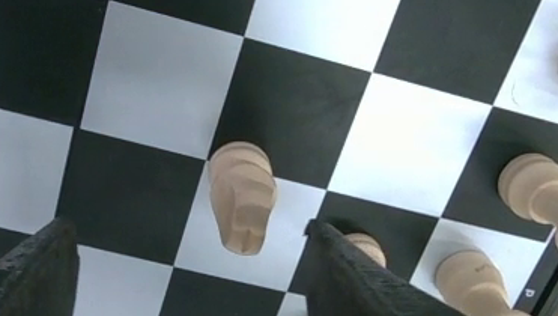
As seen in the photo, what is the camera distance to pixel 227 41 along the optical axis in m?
0.167

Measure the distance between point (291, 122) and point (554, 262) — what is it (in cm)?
9.5

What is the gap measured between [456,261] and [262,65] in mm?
83

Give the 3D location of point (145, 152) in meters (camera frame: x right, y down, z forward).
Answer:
(-0.037, -0.001, 0.176)

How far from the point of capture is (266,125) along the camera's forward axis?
0.178 metres

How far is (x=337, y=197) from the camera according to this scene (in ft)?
0.621

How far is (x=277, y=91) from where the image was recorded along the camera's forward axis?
174 millimetres

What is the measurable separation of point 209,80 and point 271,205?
0.123 ft

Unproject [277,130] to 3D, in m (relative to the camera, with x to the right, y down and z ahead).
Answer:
(-0.001, -0.008, 0.179)

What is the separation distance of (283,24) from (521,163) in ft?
0.254

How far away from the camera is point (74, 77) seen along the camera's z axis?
165 millimetres

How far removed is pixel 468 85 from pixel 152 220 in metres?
0.094

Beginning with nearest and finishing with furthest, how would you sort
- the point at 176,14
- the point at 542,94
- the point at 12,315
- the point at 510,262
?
the point at 12,315
the point at 176,14
the point at 542,94
the point at 510,262

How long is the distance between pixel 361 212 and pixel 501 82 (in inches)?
2.04

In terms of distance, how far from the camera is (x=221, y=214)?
0.529ft

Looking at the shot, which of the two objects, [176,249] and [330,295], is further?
[176,249]

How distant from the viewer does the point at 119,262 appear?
18.8 centimetres

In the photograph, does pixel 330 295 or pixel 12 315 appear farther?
pixel 330 295

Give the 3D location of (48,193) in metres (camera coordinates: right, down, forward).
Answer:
(-0.065, 0.010, 0.177)

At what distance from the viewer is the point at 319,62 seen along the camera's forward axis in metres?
0.173

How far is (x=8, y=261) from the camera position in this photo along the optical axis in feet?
0.357

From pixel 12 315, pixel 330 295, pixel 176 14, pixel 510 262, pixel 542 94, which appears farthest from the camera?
pixel 510 262

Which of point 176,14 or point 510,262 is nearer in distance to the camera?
point 176,14
